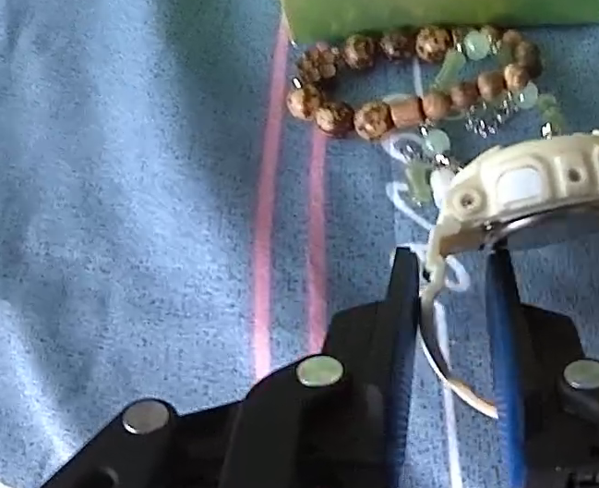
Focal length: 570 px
- quick q: point 70,257 under 3.3 in from the cam?
= no
- Along the viewing direction, how far away is point 485,201, in inches?
= 4
- Would you say point 573,213 sits under 7.3 in away from the camera?
= yes
- I'd like the distance from the camera to point 167,469. Give it in inches.
= 3
- Judge whether point 303,109 lies more than 8.7 in away from the camera.
= no
- Can you tell how far point 585,149 is from the camera, in inches?
= 4
- Where along the depth axis is point 88,26, counting from the camera, in inches?
= 8
